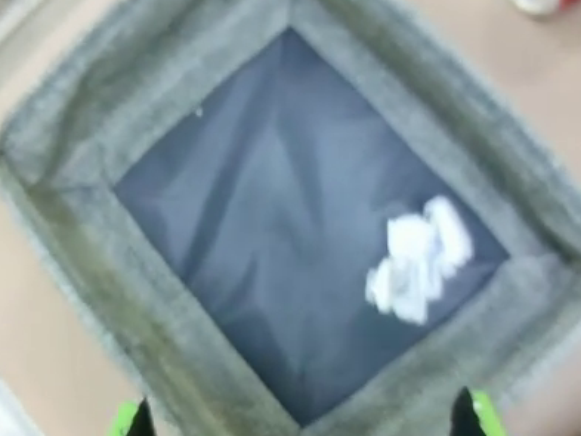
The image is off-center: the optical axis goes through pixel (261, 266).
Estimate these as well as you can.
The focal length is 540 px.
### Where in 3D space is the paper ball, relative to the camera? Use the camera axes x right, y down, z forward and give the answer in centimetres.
(9.4, -0.6, 30.4)

